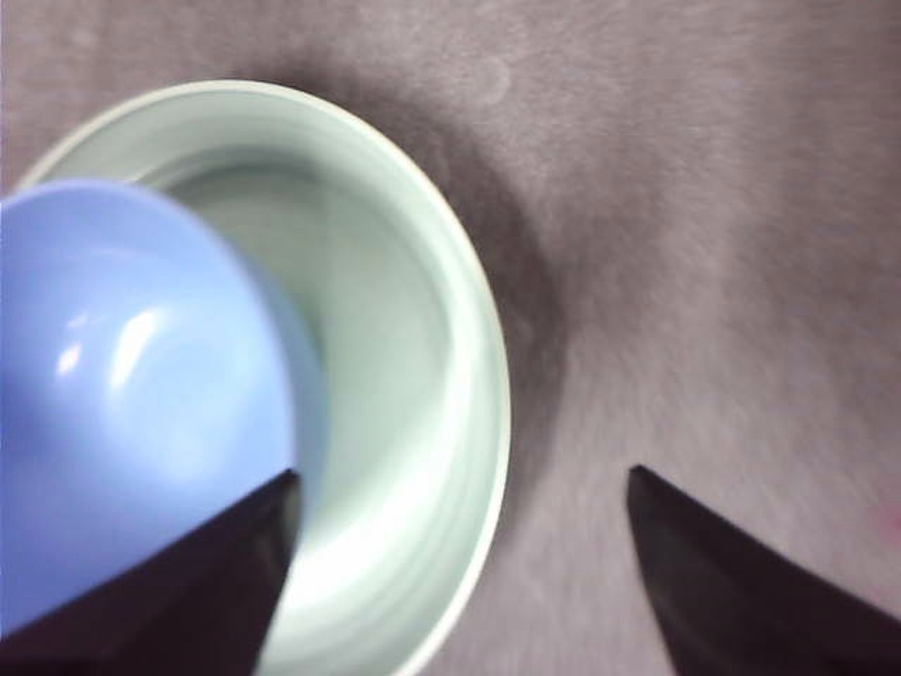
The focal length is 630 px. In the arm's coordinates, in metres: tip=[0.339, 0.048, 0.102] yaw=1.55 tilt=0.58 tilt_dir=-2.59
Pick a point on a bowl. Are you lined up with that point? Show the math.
Bowl: pixel (164, 387)
Going straight down, the gripper lands at: (545, 459)
Gap right in the picture ≈ -0.132 m
Gap up in the picture ≈ 0.021 m
Picture right, in the arm's axes = (cos(yaw), sin(yaw)) = (cos(1.55), sin(1.55)) = (0.021, 1.000)
Picture up, in the arm's axes = (-sin(yaw), cos(yaw)) = (-1.000, 0.021)
Move = gap right × picture right + gap up × picture up = -0.132 × (0.021, 1.000) + 0.021 × (-1.000, 0.021) = (-0.024, -0.132) m
Target = tip + move = (0.339, 0.048) + (-0.024, -0.132) = (0.315, -0.084) m
Distance to move = √((-0.024)² + (-0.132)²) = 0.134 m
Lined up (within 0.02 m)? 0.134 ≥ 0.02, so no
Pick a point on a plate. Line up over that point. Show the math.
Plate: pixel (292, 176)
Going straight down, the gripper lands at: (545, 459)
Gap right in the picture ≈ -0.087 m
Gap up in the picture ≈ 0.095 m
Picture right, in the arm's axes = (cos(yaw), sin(yaw)) = (cos(1.55), sin(1.55)) = (0.021, 1.000)
Picture up, in the arm's axes = (-sin(yaw), cos(yaw)) = (-1.000, 0.021)
Move = gap right × picture right + gap up × picture up = -0.087 × (0.021, 1.000) + 0.095 × (-1.000, 0.021) = (-0.097, -0.085) m
Target = tip + move = (0.339, 0.048) + (-0.097, -0.085) = (0.242, -0.037) m
Distance to move = √((-0.097)² + (-0.085)²) = 0.129 m
Lined up before moving (within 0.02 m)? 0.129 ≥ 0.02, so no
